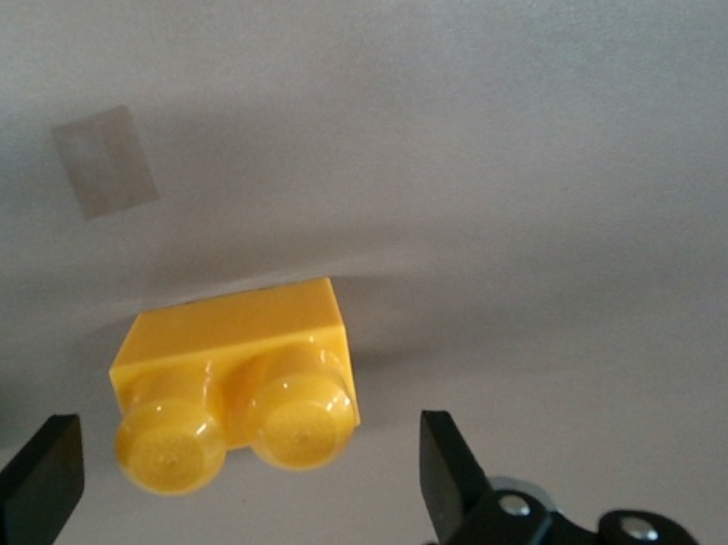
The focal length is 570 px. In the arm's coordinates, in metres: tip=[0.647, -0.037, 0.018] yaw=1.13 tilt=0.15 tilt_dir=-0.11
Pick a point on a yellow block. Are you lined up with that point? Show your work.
Yellow block: pixel (237, 389)
Spot straight below the gripper: (253, 423)
Gap right in the image: about -0.004 m
Gap up in the image: about 0.013 m
Image right, in the arm's axes = (cos(yaw), sin(yaw)) = (cos(1.13), sin(1.13)) = (0.427, 0.904)
Image up, in the arm's axes = (-sin(yaw), cos(yaw)) = (-0.904, 0.427)
Move = gap right * image right + gap up * image up = -0.004 * (0.427, 0.904) + 0.013 * (-0.904, 0.427) = (-0.013, 0.002) m
Target = tip + move = (0.647, -0.037) + (-0.013, 0.002) = (0.634, -0.035) m
Distance to move = sqrt((-0.013)^2 + 0.002^2) = 0.013 m
Lined up (within 0.02 m)? 0.013 < 0.02, so yes
